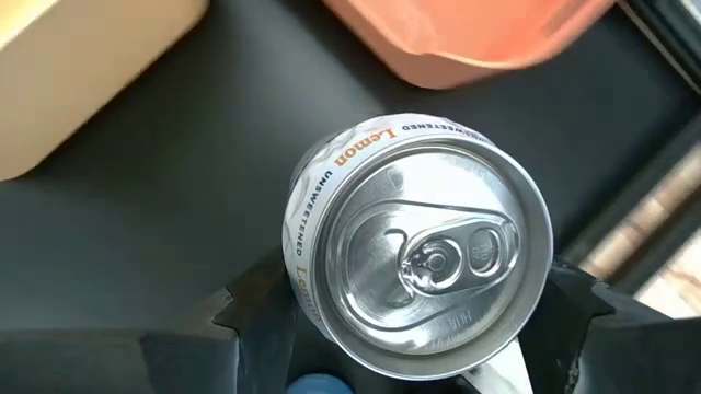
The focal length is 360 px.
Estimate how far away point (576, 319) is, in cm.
6.5
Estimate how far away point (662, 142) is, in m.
0.306
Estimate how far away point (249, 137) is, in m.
0.288
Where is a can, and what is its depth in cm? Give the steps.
Pixel: (417, 231)
Opposite edges: (333, 341), (492, 143)
Span in the image = √((492 − 333)² + (341 − 143)²) = 254 px
Actual span ≈ 5.4 cm
Distance = focal length × actual span / span in the image = 360 × 5.4 / 254 = 7.7 cm
